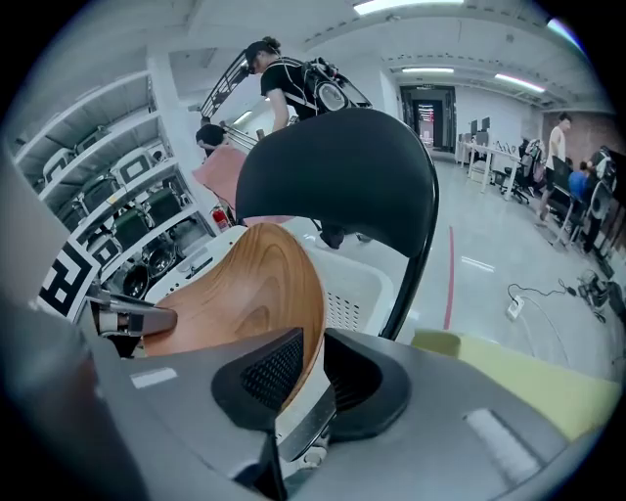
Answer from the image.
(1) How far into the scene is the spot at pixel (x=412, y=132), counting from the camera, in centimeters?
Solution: 12.3
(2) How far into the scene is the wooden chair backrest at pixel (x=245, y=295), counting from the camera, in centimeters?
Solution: 19.7
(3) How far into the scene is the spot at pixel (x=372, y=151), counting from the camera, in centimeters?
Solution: 15.5
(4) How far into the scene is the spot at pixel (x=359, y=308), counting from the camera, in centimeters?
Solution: 18.2
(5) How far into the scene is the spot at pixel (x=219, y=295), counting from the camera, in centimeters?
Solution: 19.4
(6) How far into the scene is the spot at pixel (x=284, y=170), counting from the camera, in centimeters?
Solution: 25.1
